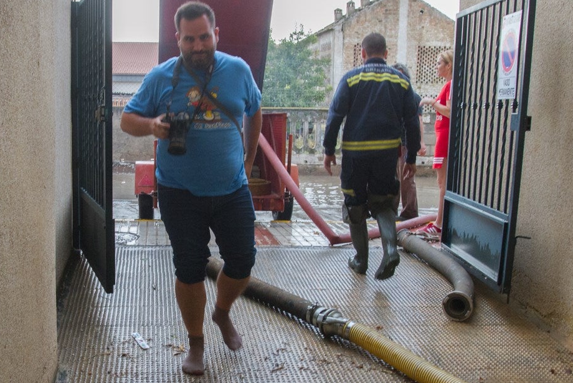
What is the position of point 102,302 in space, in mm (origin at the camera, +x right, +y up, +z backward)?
(-1296, -781, -5260)

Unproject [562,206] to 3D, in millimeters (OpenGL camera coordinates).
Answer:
(1703, -97, -4913)

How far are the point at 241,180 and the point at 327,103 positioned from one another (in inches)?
1168

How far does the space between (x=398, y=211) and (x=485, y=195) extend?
4.00m

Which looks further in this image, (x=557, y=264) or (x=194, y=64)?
(x=557, y=264)

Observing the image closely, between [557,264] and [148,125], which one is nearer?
[148,125]

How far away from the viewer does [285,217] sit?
30.0 ft

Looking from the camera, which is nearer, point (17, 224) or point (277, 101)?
point (17, 224)

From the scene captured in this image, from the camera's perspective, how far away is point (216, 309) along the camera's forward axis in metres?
4.28

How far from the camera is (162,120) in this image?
3.65 meters

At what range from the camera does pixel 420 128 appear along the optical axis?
6.32 metres

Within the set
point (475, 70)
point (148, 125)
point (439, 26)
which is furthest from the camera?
point (439, 26)

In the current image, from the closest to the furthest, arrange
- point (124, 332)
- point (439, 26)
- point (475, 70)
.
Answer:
point (124, 332) → point (475, 70) → point (439, 26)

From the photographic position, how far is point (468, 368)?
14.1ft

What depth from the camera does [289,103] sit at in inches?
1499

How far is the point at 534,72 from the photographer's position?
5.33 m

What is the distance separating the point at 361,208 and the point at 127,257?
204cm

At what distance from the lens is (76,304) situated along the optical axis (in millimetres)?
5172

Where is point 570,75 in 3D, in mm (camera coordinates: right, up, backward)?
(1709, 697, -4852)

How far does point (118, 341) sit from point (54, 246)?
80 centimetres

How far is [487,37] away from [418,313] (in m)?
2.09

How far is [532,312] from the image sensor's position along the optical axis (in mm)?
5270

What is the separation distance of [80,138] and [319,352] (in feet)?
9.02
